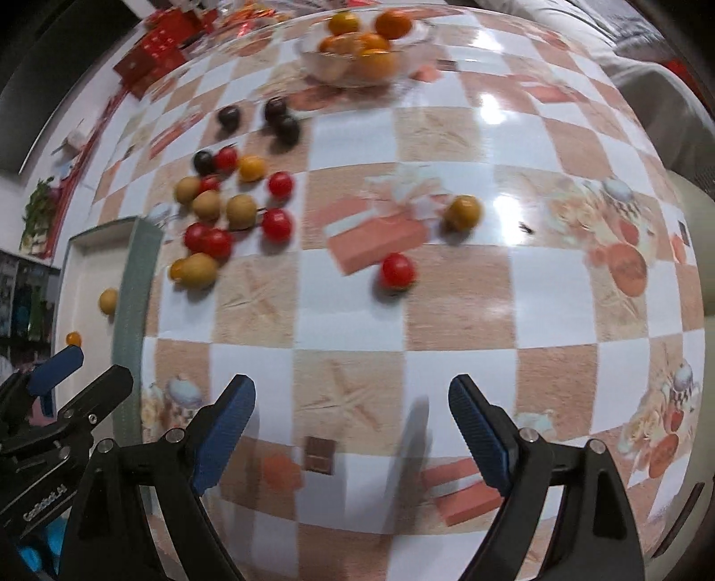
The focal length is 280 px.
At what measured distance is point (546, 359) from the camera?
133mm

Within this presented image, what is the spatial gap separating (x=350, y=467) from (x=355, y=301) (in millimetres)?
101

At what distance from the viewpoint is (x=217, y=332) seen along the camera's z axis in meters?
0.178

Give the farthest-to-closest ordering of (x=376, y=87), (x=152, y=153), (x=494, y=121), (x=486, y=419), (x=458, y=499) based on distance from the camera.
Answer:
(x=152, y=153), (x=376, y=87), (x=494, y=121), (x=458, y=499), (x=486, y=419)

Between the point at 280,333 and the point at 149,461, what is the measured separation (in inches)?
4.69

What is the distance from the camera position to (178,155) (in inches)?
8.96

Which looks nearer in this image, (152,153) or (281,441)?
(281,441)

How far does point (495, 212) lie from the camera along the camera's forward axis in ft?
0.503

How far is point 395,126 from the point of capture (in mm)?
178

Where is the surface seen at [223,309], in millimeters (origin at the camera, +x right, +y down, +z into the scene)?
(-91, 3, 180)

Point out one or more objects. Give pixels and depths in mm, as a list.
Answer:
- red tomato (397, 270): 144 mm
- tan fruit (464, 212): 140 mm

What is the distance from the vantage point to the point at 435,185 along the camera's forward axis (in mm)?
164

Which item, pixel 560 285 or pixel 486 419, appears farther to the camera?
pixel 560 285

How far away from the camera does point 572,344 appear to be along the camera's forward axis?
0.426ft

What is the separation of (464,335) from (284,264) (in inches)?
4.72

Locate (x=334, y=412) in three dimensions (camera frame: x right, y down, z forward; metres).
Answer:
(-0.010, 0.063, 0.153)

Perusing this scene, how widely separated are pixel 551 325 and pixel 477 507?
12.3cm

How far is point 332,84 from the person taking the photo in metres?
0.185
